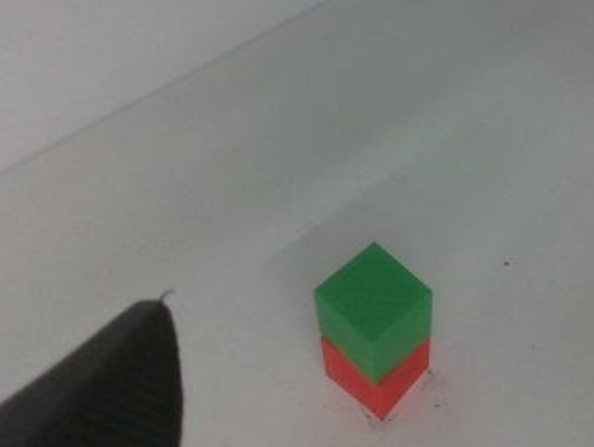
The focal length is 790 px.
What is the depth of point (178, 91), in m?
0.741
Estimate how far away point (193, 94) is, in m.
0.738
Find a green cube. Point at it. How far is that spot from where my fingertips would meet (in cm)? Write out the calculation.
Where the fingertips would meet: at (418, 355), depth ≈ 11.9 cm
Green cube: at (370, 298), depth ≈ 46.1 cm
Forward = object depth - fingertip depth = 46.1 - 11.9 = 34.2 cm
Right of the fingertips ≈ -1.6 cm
Down from the fingertips ≈ 5.6 cm
Straight-line distance = √(forward² + right² + down²) = √(34.2² + (-1.6)² + 5.6²) = 34.7 cm
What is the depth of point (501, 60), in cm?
75.5
